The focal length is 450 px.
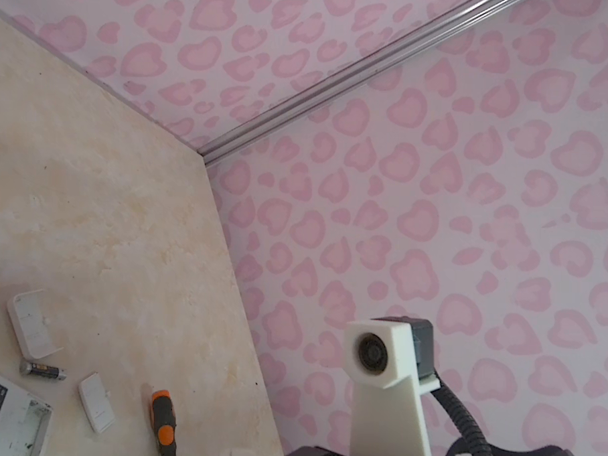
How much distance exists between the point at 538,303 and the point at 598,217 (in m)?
0.157

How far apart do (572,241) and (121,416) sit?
0.725m

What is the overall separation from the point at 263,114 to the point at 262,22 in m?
0.239

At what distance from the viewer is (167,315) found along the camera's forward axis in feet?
1.916

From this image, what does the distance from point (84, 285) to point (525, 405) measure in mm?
694

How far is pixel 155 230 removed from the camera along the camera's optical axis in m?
0.631

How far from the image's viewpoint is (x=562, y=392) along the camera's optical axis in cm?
75.0

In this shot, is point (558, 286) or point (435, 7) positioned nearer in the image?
point (558, 286)

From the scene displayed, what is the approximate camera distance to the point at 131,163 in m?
0.637

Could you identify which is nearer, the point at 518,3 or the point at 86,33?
the point at 86,33

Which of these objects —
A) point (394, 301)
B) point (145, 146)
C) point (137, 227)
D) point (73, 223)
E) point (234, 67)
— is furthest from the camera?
point (394, 301)

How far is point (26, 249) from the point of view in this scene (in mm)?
398

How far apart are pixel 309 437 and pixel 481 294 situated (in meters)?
0.391

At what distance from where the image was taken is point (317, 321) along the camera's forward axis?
2.844 feet

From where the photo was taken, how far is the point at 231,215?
3.120ft

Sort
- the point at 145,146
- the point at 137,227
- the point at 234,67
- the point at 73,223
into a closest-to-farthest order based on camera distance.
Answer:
the point at 73,223
the point at 137,227
the point at 145,146
the point at 234,67

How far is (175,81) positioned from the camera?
74.4 centimetres

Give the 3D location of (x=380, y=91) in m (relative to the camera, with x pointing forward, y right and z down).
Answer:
(0.906, 0.139, -0.247)

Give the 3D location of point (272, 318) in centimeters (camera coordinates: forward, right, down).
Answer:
(88.9, -6.9, 16.9)

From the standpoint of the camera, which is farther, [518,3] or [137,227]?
[518,3]

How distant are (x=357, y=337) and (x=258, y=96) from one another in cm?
70.0

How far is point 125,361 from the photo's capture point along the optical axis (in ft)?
1.544

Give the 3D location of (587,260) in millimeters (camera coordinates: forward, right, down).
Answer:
(773, 445, 50)
